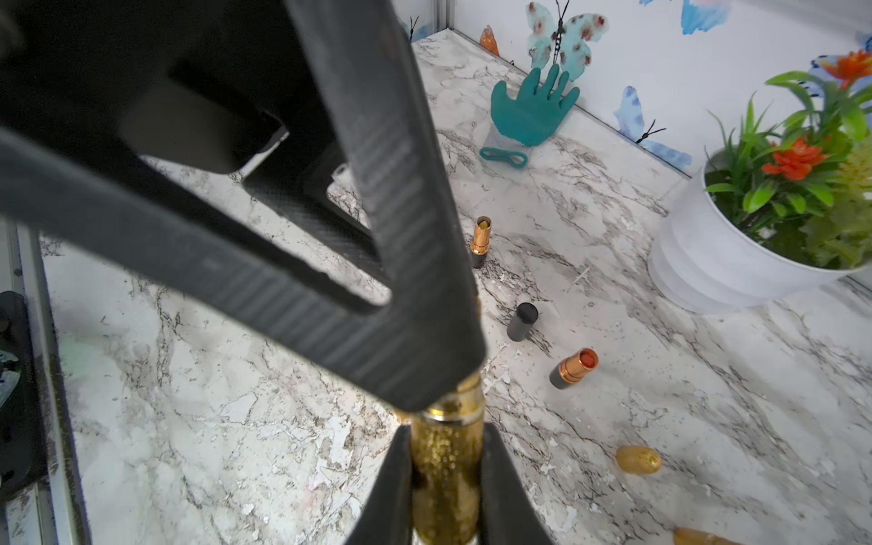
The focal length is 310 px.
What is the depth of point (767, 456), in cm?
26.0
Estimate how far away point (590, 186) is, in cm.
41.1
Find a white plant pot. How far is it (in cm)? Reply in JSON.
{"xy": [713, 271], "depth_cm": 26.2}
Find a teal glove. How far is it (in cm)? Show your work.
Position in the image: (528, 118)
Endpoints: (492, 92), (552, 134)
Size in the image = √((552 − 492)² + (134 − 92)²) = 73 px
Actual size ≈ 11.6 cm
Distance from the camera = focal length × actual size ÷ size in the image = 310 × 11.6 ÷ 73 = 49.3 cm
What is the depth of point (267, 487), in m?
0.245
